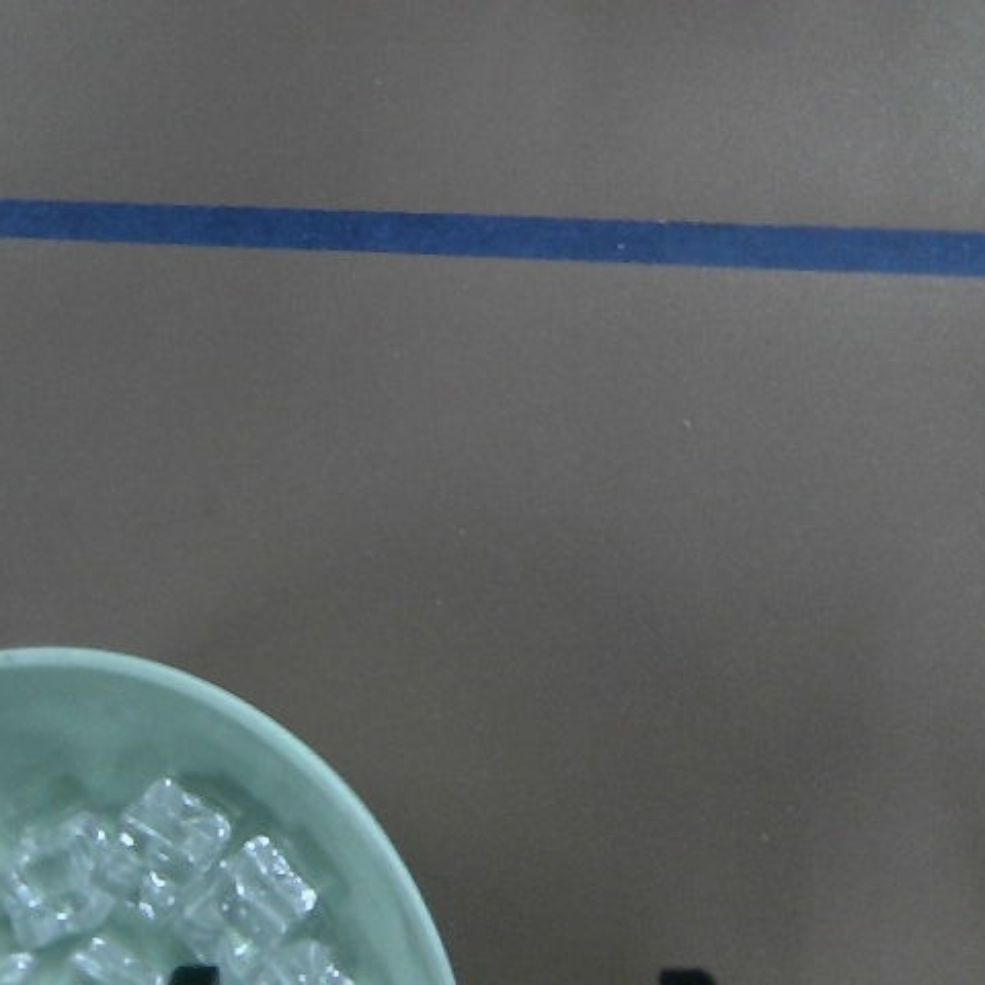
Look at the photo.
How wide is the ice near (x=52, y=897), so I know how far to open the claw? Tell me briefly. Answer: The ice near (x=52, y=897): about 2.1 cm.
